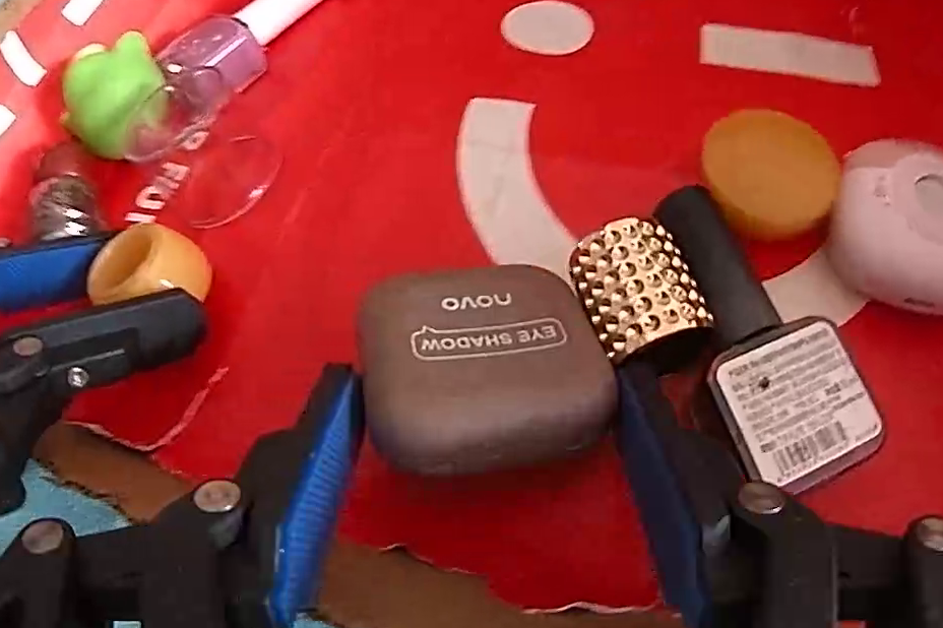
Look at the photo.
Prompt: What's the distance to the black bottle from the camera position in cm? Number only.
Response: 11.2

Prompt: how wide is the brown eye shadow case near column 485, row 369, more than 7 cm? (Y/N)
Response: N

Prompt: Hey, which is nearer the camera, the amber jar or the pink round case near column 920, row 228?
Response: pink round case

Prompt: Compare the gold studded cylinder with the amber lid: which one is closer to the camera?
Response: gold studded cylinder

